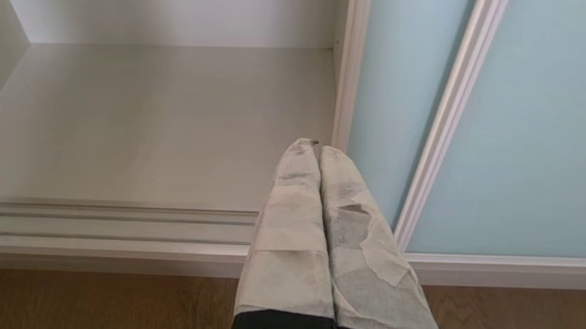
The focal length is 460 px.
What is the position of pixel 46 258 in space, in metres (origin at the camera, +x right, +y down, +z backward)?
(-0.438, 0.167, -0.788)

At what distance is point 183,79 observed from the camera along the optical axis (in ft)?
3.438

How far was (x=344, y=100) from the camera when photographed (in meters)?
0.544

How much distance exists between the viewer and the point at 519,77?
0.494m

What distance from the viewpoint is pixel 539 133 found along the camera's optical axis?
56.1cm

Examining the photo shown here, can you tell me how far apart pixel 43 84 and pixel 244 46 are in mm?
473

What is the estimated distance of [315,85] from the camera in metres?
1.049

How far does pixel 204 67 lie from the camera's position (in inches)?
42.56

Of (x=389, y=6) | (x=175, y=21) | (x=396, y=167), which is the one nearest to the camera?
(x=389, y=6)

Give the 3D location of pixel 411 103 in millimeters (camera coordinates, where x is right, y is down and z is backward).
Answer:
(134, -69, -531)

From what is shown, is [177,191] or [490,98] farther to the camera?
[177,191]

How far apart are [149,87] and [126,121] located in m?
0.110

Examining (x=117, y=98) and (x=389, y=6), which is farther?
(x=117, y=98)

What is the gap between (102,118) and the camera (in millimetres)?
960

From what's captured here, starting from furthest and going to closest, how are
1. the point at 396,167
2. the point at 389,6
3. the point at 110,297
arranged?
1. the point at 110,297
2. the point at 396,167
3. the point at 389,6

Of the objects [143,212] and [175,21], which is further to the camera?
[175,21]

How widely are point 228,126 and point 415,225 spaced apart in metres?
0.444

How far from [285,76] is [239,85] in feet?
0.353

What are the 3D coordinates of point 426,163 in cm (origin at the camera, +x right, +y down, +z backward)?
(16.9, -0.1, -59.3)

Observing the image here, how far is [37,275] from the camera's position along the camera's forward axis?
805mm

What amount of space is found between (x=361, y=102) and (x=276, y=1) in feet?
2.009

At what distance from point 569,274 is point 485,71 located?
51.6 cm

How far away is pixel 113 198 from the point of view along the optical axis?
2.738ft
